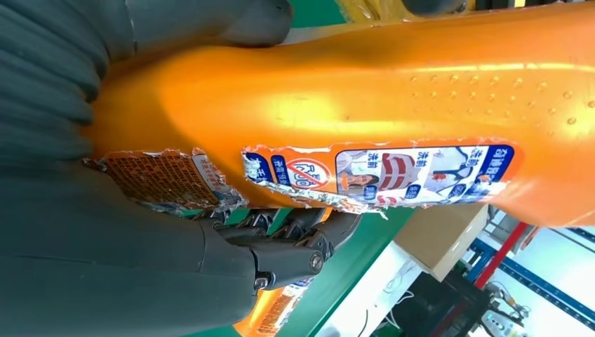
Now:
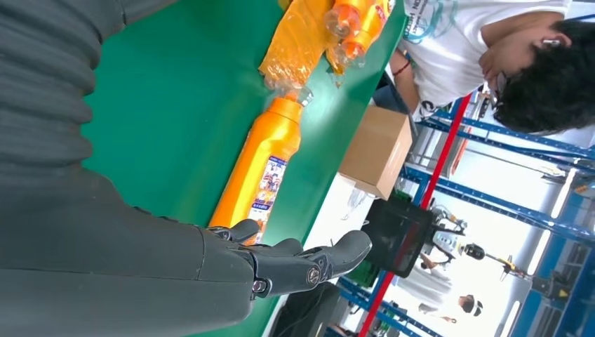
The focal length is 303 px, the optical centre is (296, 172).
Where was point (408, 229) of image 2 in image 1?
[456, 304]
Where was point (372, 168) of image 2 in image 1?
[433, 248]
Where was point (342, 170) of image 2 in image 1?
[398, 239]
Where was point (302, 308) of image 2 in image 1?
out of view
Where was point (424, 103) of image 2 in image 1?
hidden
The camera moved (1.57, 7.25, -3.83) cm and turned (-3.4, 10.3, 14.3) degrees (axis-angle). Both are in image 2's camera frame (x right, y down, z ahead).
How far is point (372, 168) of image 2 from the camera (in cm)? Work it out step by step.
In image 1: (433, 248)
Lens distortion: small
Without the rotation = (433, 248) rotated by (3.4, -10.3, -14.3) degrees = (382, 198)
Shift in y = 198 - 168 = 30 px
Pixels from centre = 198 - 172 = 26 px
Depth = (focal length · move down - pixels from centre · move ahead) / shift = (303 · 7.25 - 26 · (-3.83)) / 30 = (2196.75 - (-99.58)) / 30 = 2296.33 / 30 = 76.5 cm
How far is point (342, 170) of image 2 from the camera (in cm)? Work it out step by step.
In image 1: (398, 239)
Lens distortion: small
Without the rotation = (398, 239) rotated by (3.4, -10.3, -14.3) degrees = (350, 199)
Shift in y = 199 - 170 = 29 px
Pixels from centre = 199 - 172 = 27 px
Depth = (focal length · move down - pixels from centre · move ahead) / shift = (303 · 7.25 - 27 · (-3.83)) / 29 = (2196.75 - (-103.41)) / 29 = 2300.16 / 29 = 79.3 cm
